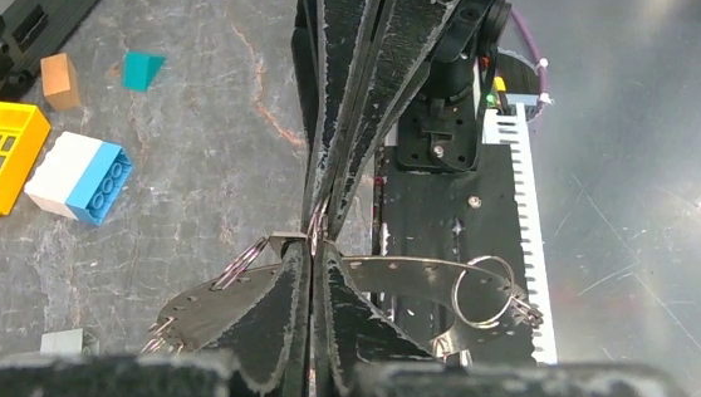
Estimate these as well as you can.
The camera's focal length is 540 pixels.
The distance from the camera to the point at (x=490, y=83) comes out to 20.5 inches.
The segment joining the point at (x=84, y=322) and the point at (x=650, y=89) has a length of 21.2 inches.
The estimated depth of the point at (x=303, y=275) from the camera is 4.7 inches.
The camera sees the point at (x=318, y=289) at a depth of 4.4 inches.
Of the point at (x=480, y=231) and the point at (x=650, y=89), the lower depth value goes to the point at (x=480, y=231).
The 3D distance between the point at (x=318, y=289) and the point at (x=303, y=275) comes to 0.4 inches.
